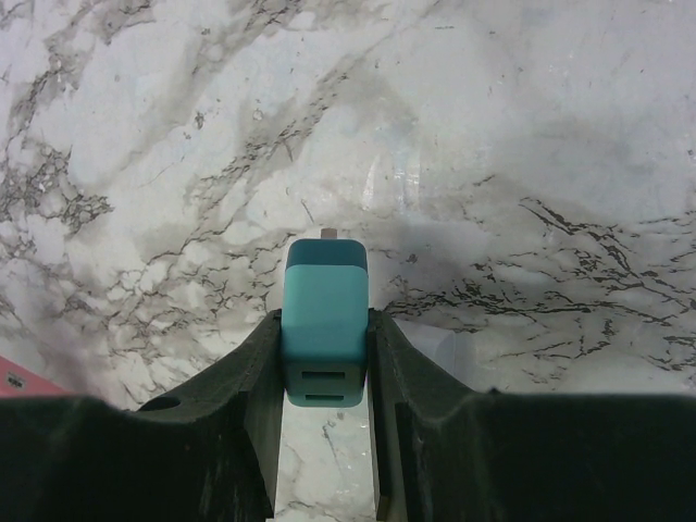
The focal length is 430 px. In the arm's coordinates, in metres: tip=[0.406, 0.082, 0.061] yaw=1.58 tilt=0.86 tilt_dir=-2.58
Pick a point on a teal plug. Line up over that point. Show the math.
Teal plug: at (324, 299)
Going straight down, the gripper lands at: (391, 293)
Offset right in the image ≈ 0.009 m, after correcting for the viewing angle (in raw pixels, the point is left of the landing spot)
Offset up in the image ≈ 0.012 m
Image right, in the arm's axes = (cos(yaw), sin(yaw)) = (cos(1.58), sin(1.58)) = (-0.009, 1.000)
Image up, in the arm's axes = (-sin(yaw), cos(yaw)) = (-1.000, -0.009)
Move = offset right · image right + offset up · image up = 0.009 · (-0.009, 1.000) + 0.012 · (-1.000, -0.009) = (-0.012, 0.009) m
New position = tip + move = (0.406, 0.082) + (-0.012, 0.009) = (0.394, 0.091) m
Length of the move = √((-0.012)² + 0.009²) = 0.015 m
Lined up already (within 0.02 m)? 0.015 < 0.02, so yes
